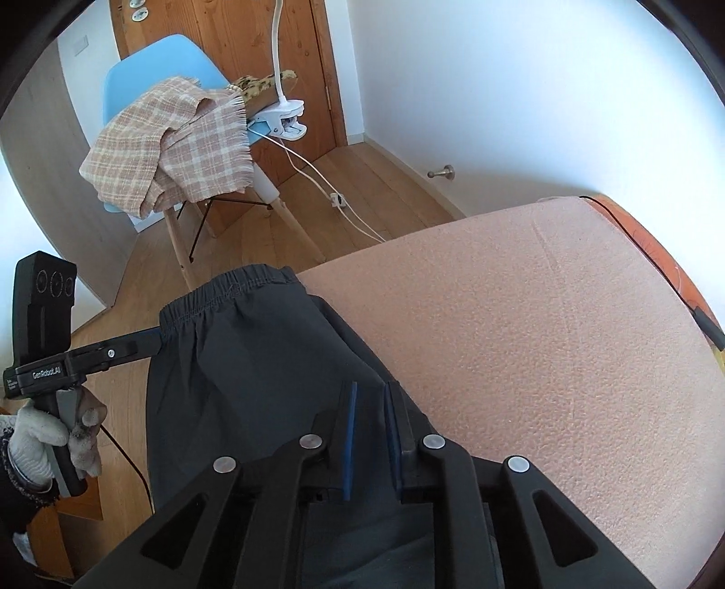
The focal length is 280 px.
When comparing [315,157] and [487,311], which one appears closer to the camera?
[487,311]

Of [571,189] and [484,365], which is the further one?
[571,189]

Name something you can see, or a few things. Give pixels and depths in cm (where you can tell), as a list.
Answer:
- peach blanket (544, 326): 17.5 cm
- white knit glove (50, 435)

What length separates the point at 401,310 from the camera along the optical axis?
0.654 ft

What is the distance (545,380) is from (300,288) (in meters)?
0.180

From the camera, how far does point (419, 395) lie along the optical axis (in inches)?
6.31

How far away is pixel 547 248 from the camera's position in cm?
22.2

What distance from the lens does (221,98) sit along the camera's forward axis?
303mm

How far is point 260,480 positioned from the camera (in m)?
0.064

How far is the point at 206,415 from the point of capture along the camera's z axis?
0.144m

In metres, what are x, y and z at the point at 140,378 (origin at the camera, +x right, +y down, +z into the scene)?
(-0.692, 0.202, 0.633)

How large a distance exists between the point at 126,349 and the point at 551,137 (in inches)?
25.64

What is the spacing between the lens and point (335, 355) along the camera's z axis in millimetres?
159

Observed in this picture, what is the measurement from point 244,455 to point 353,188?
104.2cm

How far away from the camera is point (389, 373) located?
0.553ft

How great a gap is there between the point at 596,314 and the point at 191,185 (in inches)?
20.57

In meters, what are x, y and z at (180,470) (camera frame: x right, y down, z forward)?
(-0.114, 0.097, 0.123)
